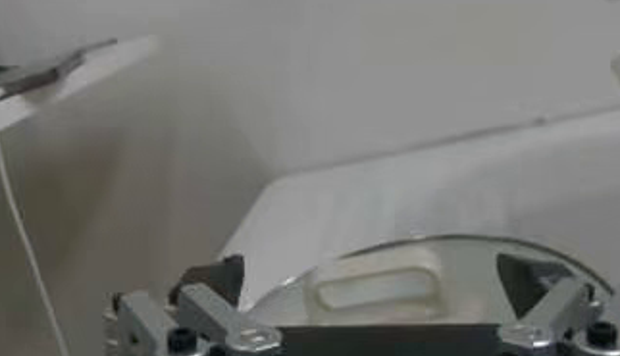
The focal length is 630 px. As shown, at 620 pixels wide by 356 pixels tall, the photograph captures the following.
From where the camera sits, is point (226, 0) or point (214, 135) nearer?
point (226, 0)

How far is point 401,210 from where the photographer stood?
59.4cm

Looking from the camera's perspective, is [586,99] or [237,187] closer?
[586,99]

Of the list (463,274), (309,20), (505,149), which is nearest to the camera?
(463,274)

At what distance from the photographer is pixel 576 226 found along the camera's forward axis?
0.480m

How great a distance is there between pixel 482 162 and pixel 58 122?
541 mm

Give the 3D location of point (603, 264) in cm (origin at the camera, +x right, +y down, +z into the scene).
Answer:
(20.0, 5.9, 42.7)

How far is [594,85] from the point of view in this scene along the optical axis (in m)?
0.669

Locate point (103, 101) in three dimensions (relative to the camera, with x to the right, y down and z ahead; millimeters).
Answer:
(-261, -98, 807)

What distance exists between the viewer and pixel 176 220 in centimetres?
85.3

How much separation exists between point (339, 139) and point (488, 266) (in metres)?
0.334

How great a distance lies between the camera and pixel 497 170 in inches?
24.25

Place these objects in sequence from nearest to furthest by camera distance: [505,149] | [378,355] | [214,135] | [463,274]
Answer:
[378,355]
[463,274]
[505,149]
[214,135]

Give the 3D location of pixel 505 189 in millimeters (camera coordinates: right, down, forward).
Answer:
(178, 10, 570)

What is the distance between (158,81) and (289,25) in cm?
18.3

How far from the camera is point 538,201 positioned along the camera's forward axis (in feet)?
1.751

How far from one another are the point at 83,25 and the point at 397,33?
384 millimetres

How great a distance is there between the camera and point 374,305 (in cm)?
39.1

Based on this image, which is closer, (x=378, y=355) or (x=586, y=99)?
(x=378, y=355)

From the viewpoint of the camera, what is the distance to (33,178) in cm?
87.8

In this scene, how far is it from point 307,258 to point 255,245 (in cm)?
7.7

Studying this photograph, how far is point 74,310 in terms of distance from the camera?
953 millimetres

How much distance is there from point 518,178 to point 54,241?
64.6 centimetres
